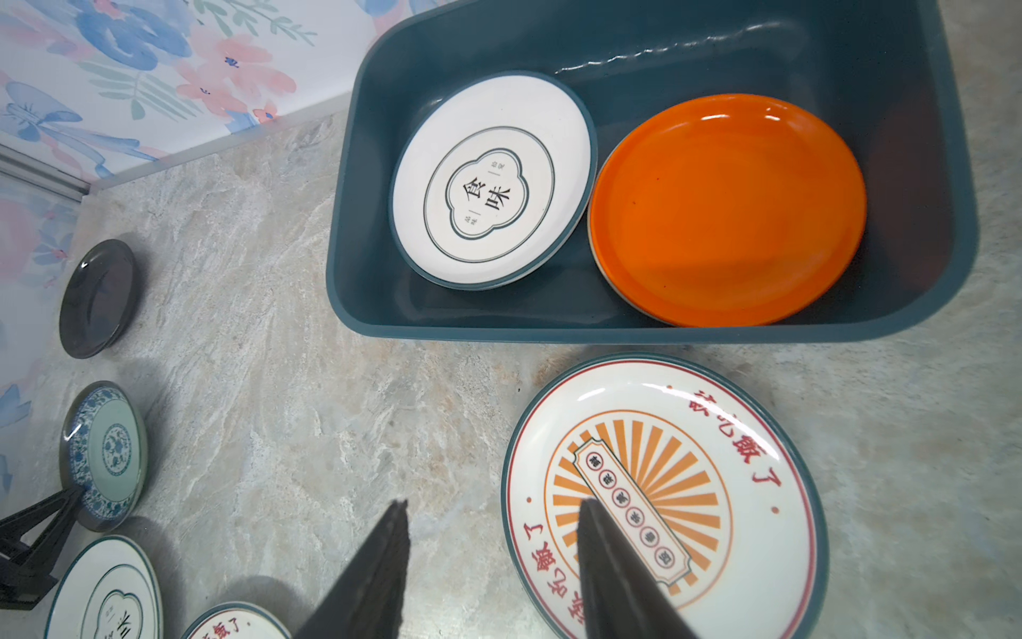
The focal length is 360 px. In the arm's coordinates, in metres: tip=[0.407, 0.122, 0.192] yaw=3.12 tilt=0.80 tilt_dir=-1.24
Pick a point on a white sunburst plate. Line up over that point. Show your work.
White sunburst plate: at (640, 433)
Where the gripper would land: (562, 460)
Offset right in the picture ~ 0.054 m
Offset up in the picture ~ 0.017 m
Picture right, in the arm's axes = (cos(yaw), sin(yaw)) = (cos(3.12), sin(3.12)) = (-1.000, 0.022)
Picture up, in the arm's axes = (-sin(yaw), cos(yaw)) = (-0.022, -1.000)
Move = offset right * picture right + offset up * picture up = 0.054 * (-1.000, 0.022) + 0.017 * (-0.022, -1.000) = (-0.054, -0.016) m
Goal = tip + move = (0.407, 0.122) + (-0.054, -0.016) = (0.353, 0.106) m
Length of the move = sqrt((-0.054)**2 + (-0.016)**2) = 0.056 m
Lined up before moving (within 0.02 m)? 0.056 >= 0.02, so no
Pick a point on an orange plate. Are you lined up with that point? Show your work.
Orange plate: at (729, 209)
Where the gripper would land: (562, 460)
Offset right in the picture ~ 0.121 m
Offset up in the picture ~ 0.151 m
Picture right, in the arm's axes = (cos(yaw), sin(yaw)) = (cos(3.12), sin(3.12)) = (-1.000, 0.022)
Picture up, in the arm's axes = (-sin(yaw), cos(yaw)) = (-0.022, -1.000)
Move = offset right * picture right + offset up * picture up = 0.121 * (-1.000, 0.022) + 0.151 * (-0.022, -1.000) = (-0.124, -0.148) m
Goal = tip + move = (0.407, 0.122) + (-0.124, -0.148) = (0.283, -0.026) m
Length of the move = sqrt((-0.124)**2 + (-0.148)**2) = 0.193 m
Lined up (within 0.02 m)? 0.193 >= 0.02, so no
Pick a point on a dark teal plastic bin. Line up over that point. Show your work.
Dark teal plastic bin: at (857, 60)
Where the gripper would land: (562, 460)
Offset right in the picture ~ 0.191 m
Offset up in the picture ~ 0.217 m
Picture right, in the arm's axes = (cos(yaw), sin(yaw)) = (cos(3.12), sin(3.12)) = (-1.000, 0.022)
Picture up, in the arm's axes = (-sin(yaw), cos(yaw)) = (-0.022, -1.000)
Move = offset right * picture right + offset up * picture up = 0.191 * (-1.000, 0.022) + 0.217 * (-0.022, -1.000) = (-0.196, -0.213) m
Goal = tip + move = (0.407, 0.122) + (-0.196, -0.213) = (0.211, -0.091) m
Length of the move = sqrt((-0.196)**2 + (-0.213)**2) = 0.289 m
Lined up before moving (within 0.02 m)? 0.289 >= 0.02, so no
